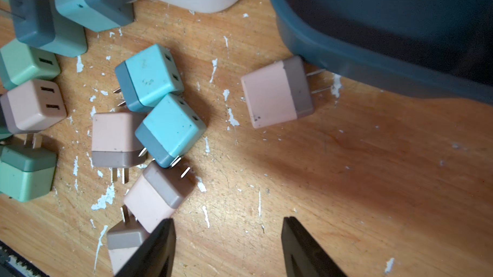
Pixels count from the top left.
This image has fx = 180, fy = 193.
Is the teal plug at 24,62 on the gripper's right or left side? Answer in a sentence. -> The teal plug at 24,62 lies to the gripper's left.
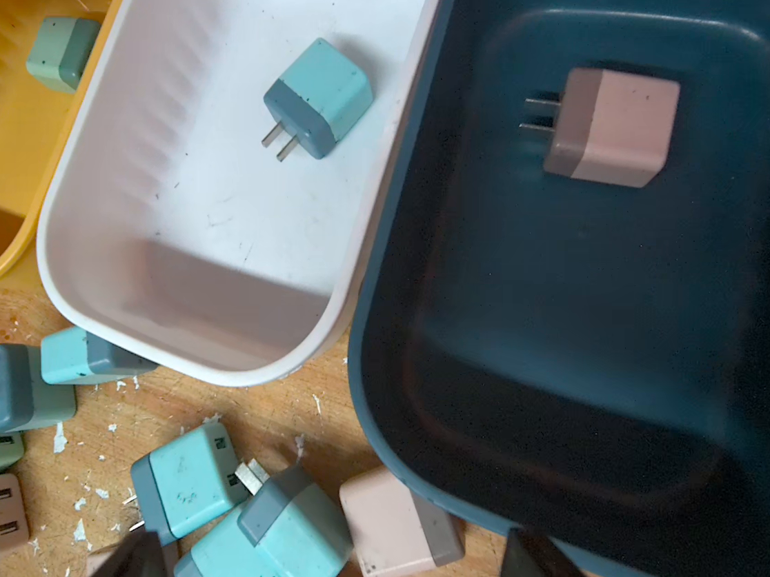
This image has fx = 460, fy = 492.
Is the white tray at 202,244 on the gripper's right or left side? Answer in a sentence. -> The white tray at 202,244 lies to the gripper's left.
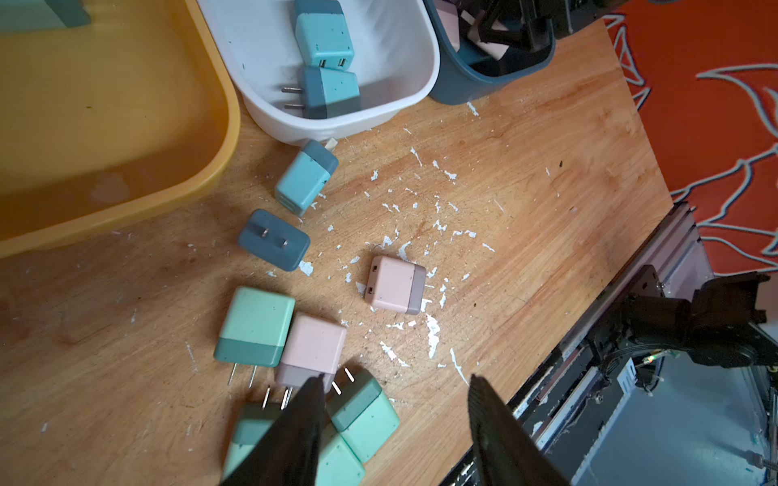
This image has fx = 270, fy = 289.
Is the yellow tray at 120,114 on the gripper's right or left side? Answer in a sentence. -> The yellow tray at 120,114 lies to the gripper's left.
